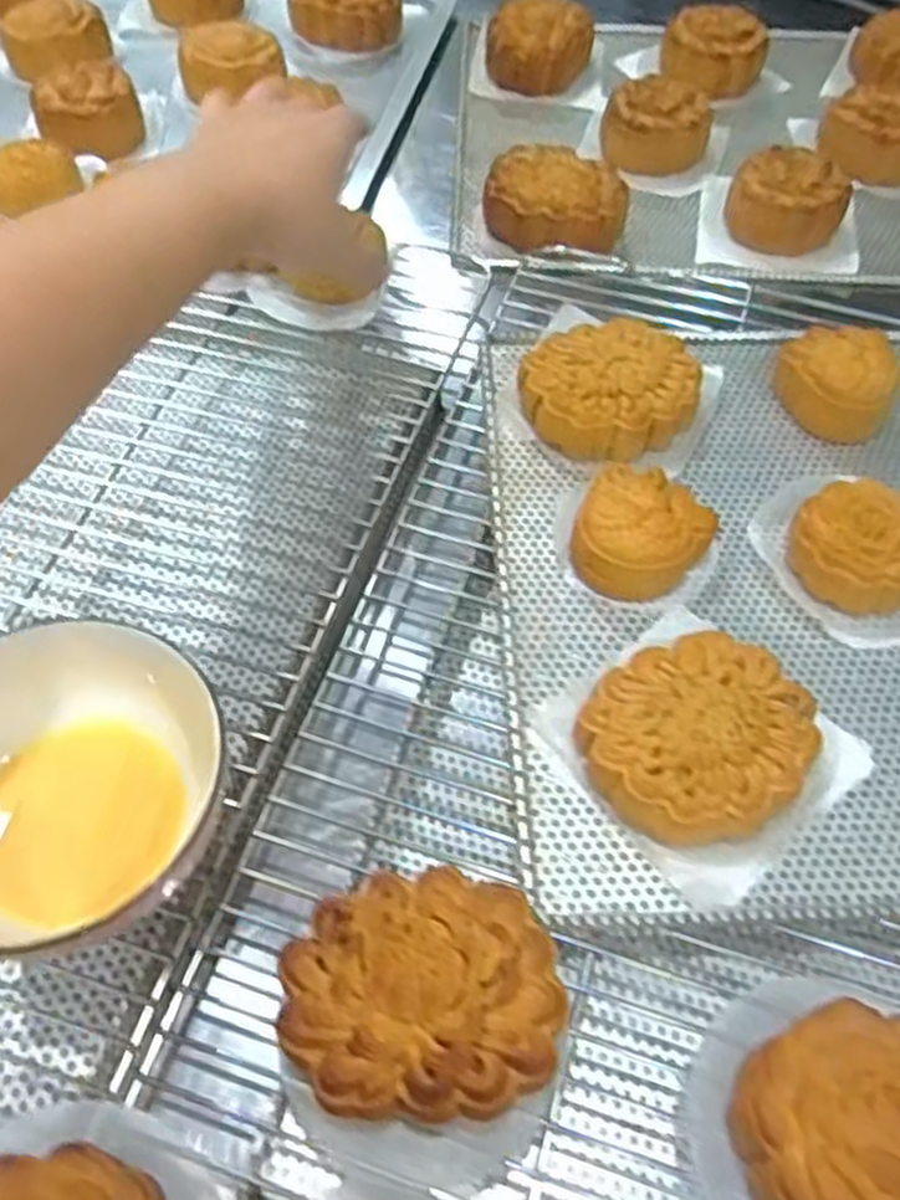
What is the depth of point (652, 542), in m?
0.409
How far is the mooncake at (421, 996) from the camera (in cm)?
30.9
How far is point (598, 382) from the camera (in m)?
0.463
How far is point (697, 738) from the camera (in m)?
0.355
